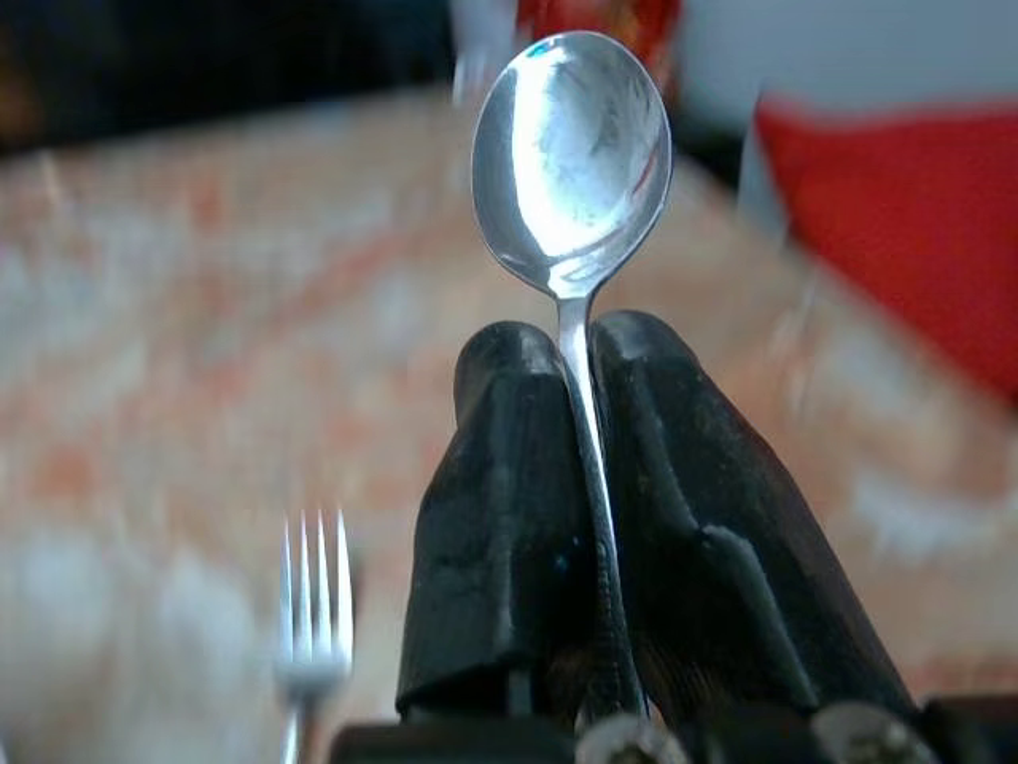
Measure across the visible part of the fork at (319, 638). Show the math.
Actual size ≈ 2.1 cm
Opposite edges: (280, 638), (352, 638)
Size in pixels = 352 - 280 = 72 px
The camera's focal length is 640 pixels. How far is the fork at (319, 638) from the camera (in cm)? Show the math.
Depth = focal length * actual size / size in pixels = 640 * 2.1 / 72 = 18.7 cm
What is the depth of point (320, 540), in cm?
22.1
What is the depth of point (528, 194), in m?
0.12
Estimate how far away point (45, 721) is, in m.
0.18
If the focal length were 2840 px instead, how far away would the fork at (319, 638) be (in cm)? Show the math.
Depth = focal length * actual size / size in pixels = 2840 * 2.1 / 72 = 82.8 cm
